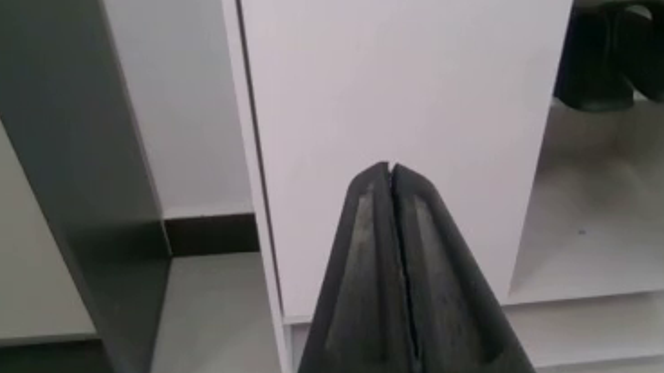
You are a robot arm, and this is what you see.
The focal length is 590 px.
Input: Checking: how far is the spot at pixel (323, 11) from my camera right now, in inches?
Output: About 14.0 in.
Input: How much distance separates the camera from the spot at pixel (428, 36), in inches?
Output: Around 14.6 in.
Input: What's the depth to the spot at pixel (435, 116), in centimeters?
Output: Looks like 40.6 cm.
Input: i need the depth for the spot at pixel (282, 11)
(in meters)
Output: 0.354 m, roughly.
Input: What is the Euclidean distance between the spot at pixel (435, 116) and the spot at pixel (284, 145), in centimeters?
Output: Estimated: 10.7 cm.
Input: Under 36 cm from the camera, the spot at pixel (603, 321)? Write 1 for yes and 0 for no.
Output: 0
